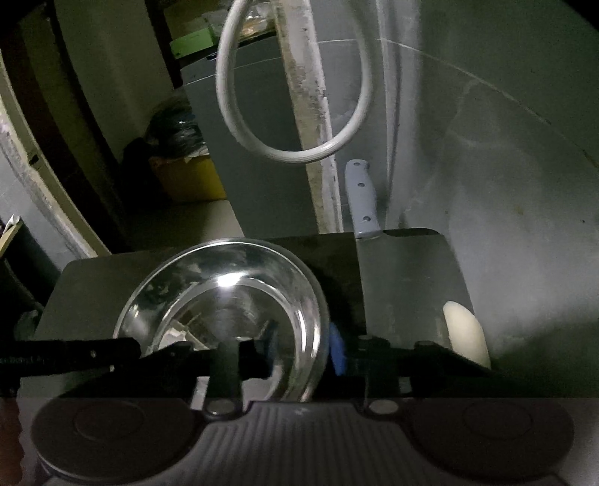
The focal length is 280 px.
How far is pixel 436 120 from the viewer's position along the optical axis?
0.193 metres

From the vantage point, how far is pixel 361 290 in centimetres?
20.4

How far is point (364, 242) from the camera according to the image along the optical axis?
0.722ft

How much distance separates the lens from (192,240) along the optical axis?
4.686ft

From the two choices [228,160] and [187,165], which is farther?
[187,165]

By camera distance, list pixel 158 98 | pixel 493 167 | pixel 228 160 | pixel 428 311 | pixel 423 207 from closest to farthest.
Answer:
pixel 493 167
pixel 428 311
pixel 423 207
pixel 228 160
pixel 158 98

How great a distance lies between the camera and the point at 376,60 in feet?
0.867

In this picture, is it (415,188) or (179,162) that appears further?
(179,162)

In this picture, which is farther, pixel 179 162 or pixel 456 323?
pixel 179 162

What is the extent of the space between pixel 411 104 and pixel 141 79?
68.49 inches

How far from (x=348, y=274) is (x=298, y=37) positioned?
350 millimetres

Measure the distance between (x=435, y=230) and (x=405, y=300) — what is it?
97 mm

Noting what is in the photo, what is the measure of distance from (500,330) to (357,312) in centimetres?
10.0

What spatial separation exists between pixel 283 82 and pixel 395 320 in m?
0.757

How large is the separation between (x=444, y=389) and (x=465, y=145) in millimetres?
162

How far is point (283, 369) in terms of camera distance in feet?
0.520

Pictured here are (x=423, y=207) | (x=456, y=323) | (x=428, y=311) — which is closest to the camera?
(x=456, y=323)

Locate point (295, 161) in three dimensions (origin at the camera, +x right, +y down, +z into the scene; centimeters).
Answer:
(-1.1, -13.0, 35.2)

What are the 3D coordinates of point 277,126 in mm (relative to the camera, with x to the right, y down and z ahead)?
(-79, -416, 789)

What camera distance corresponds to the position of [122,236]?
834 millimetres

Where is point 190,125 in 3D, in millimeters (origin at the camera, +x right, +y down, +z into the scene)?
(-585, -699, 1237)

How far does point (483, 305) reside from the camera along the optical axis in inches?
5.93

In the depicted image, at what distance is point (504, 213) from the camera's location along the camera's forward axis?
120 millimetres
